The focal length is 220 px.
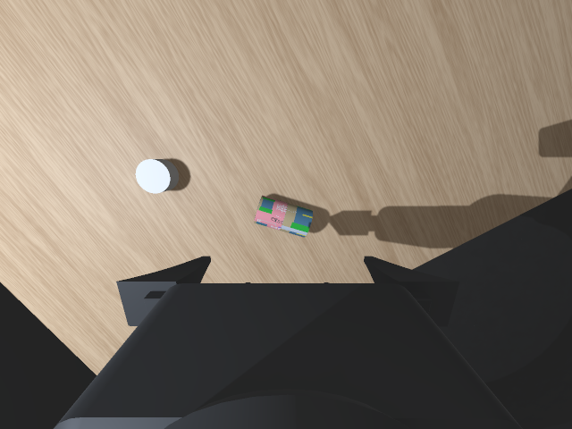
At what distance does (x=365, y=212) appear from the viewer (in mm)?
274

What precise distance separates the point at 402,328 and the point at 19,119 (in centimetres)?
39.5

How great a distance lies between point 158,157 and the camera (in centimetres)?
25.4

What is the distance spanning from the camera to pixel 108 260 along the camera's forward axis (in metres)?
0.283

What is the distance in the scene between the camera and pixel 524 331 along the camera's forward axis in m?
1.064

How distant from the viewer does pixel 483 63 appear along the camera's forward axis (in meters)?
0.236

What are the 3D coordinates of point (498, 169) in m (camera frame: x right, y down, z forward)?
(0.253, -0.054, 0.264)

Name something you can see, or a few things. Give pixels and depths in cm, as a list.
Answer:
- battery [283,216]: 24.0 cm
- cap [156,175]: 23.8 cm

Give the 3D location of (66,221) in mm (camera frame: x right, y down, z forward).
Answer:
(-267, 8, 270)

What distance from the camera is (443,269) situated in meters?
0.976

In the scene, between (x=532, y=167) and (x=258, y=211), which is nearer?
(x=258, y=211)

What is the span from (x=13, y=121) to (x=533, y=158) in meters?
0.590

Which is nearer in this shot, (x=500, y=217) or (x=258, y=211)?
(x=258, y=211)

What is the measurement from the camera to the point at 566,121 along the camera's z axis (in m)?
0.252

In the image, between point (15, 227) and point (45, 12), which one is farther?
point (15, 227)

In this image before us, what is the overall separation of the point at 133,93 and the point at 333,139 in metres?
0.223

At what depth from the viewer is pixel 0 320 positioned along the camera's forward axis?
371 millimetres

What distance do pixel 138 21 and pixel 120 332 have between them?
1.242ft
